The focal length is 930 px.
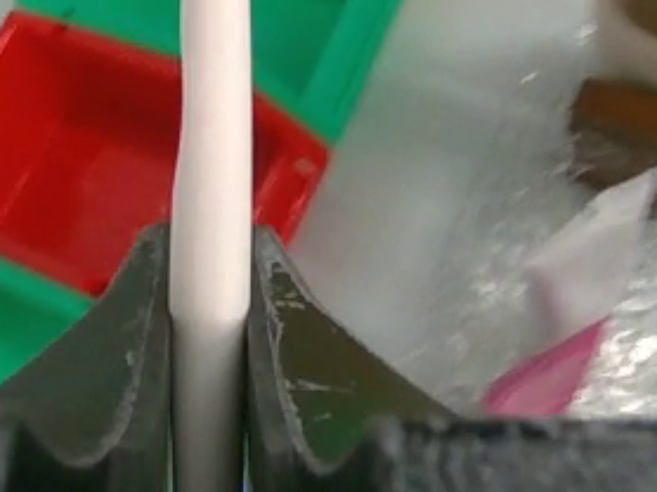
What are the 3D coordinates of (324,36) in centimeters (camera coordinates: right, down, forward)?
(-0.2, -12.1, 52.7)

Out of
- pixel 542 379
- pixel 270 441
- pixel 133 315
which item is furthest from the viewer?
pixel 542 379

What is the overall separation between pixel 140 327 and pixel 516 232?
38.1cm

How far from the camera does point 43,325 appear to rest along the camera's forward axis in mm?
493

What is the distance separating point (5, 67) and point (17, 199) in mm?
84

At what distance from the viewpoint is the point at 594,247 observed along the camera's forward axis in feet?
0.994

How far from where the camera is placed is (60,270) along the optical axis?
0.420 metres

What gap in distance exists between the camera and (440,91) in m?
0.503

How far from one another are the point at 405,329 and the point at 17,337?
20.7 centimetres

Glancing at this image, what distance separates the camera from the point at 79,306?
0.411 meters

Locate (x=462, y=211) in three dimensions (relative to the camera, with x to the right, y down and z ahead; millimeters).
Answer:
(67, -18, 480)

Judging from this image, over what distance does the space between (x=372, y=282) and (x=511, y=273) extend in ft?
0.222

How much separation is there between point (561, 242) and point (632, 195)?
0.027 meters

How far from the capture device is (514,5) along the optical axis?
51.2cm

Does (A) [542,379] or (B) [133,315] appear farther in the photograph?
(A) [542,379]

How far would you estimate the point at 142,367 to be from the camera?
0.096 meters

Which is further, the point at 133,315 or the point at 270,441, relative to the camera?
the point at 133,315

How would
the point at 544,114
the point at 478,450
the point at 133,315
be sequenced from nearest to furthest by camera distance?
the point at 478,450
the point at 133,315
the point at 544,114

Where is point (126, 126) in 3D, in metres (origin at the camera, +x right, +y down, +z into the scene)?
(-0.118, -0.069, 0.526)

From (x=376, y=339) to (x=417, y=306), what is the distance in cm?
2.6

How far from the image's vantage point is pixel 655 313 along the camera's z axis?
1.474 ft

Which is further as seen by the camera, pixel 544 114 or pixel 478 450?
pixel 544 114

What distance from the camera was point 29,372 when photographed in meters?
0.094
